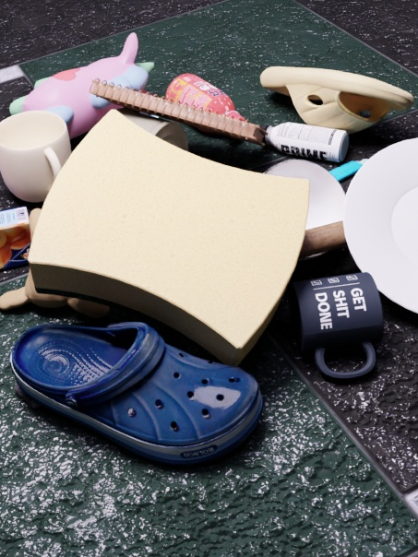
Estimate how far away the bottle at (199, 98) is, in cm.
119.5
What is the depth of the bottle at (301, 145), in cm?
111.9
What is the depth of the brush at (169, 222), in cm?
85.6
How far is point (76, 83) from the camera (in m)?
1.149
